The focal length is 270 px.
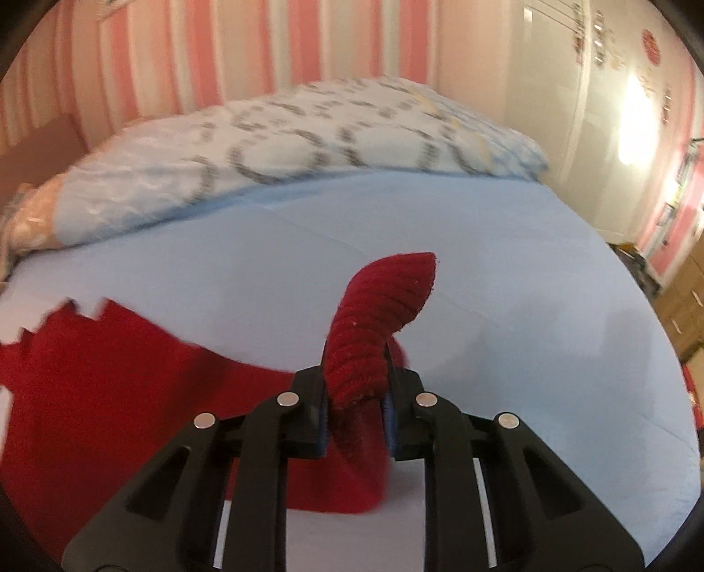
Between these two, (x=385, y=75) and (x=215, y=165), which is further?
(x=385, y=75)

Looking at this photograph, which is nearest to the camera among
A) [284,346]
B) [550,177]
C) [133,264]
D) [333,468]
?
[333,468]

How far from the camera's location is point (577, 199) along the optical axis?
34.46 inches

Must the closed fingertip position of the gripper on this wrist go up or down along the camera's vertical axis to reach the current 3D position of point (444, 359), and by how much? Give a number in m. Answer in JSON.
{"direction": "down", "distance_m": 0.036}

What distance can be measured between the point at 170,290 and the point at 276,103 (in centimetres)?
50.3

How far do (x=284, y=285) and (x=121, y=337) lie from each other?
0.232m

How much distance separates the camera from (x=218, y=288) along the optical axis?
0.313 m

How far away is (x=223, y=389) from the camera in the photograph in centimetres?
21.7

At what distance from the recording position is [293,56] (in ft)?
3.060

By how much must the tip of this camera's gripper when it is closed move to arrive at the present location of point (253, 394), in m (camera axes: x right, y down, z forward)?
(-0.090, 0.063, 0.088)

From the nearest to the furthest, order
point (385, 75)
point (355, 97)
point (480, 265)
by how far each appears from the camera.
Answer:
point (480, 265) → point (355, 97) → point (385, 75)

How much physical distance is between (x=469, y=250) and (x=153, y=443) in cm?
42.8

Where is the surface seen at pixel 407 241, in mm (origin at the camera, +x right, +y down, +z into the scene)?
(73, -54, 352)

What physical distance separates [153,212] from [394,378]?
555 millimetres

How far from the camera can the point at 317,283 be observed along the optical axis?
0.309 meters

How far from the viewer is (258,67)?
94.6 cm

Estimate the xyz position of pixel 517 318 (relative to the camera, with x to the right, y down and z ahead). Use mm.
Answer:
(184, 40, 262)

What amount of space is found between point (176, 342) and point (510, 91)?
105.9 centimetres

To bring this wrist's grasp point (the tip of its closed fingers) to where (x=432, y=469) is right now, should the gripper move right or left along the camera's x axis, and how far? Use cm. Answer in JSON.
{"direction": "right", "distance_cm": 1.8}

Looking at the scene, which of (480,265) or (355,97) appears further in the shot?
(355,97)

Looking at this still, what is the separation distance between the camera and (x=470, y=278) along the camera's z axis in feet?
1.001

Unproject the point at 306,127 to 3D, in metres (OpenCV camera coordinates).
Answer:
(-0.088, -0.296, 0.455)

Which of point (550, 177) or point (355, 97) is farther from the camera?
point (550, 177)

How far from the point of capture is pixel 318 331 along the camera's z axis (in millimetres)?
266

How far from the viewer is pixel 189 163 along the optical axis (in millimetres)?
406

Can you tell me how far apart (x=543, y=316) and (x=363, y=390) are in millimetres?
281

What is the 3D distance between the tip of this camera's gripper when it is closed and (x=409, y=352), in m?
0.131
